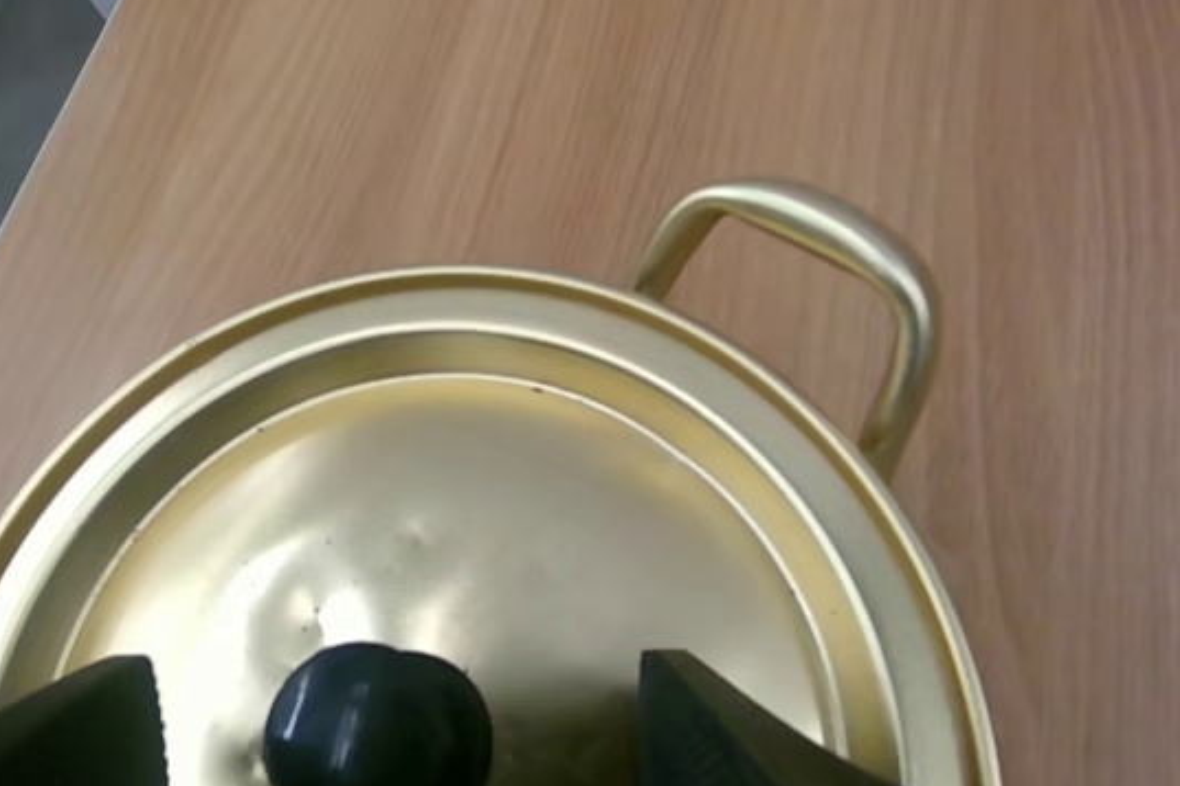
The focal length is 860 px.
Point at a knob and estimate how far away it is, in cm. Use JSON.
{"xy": [379, 738], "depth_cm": 10.6}
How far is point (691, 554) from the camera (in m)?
0.14
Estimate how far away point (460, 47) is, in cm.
28.0
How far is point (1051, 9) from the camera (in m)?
0.24
